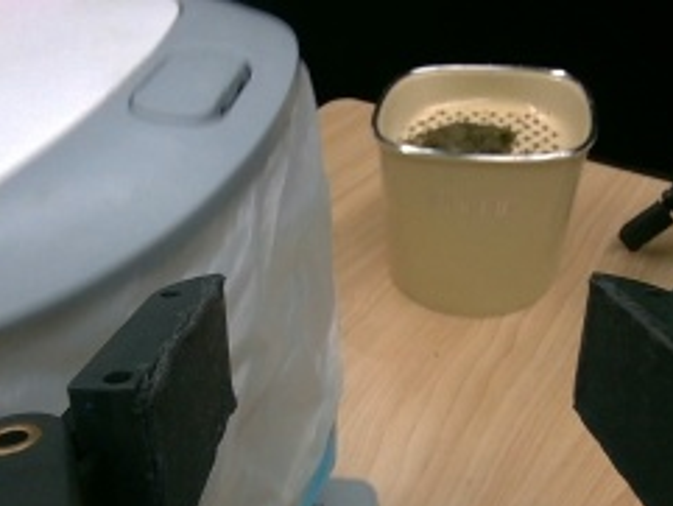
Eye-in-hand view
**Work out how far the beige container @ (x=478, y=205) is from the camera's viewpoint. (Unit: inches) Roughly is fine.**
around 15 inches

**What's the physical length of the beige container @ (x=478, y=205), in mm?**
around 188 millimetres

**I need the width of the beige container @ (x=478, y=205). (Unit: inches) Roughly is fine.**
around 5 inches

